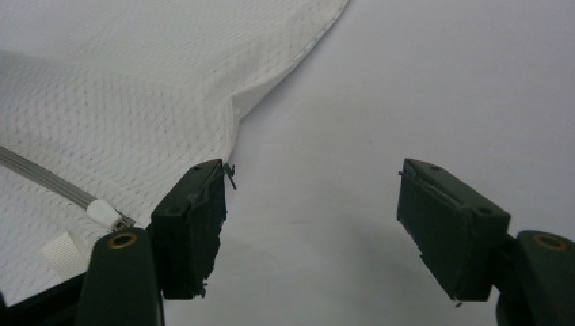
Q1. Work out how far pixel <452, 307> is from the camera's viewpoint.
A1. 4.5in.

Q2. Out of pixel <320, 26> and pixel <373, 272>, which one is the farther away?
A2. Pixel <320, 26>.

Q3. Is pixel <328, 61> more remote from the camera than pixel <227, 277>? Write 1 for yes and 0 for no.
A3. 1

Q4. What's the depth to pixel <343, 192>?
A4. 5.7in.

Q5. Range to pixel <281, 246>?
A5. 5.3in.

